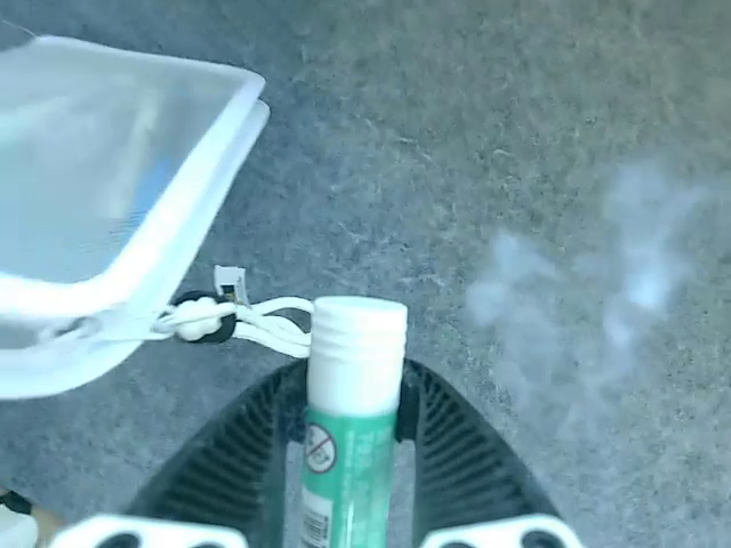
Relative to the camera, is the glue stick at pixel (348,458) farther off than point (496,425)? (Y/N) N.
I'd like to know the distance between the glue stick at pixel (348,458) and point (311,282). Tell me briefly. Estimated: 182 millimeters.
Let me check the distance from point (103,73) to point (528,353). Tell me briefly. I'd say 285 millimeters.
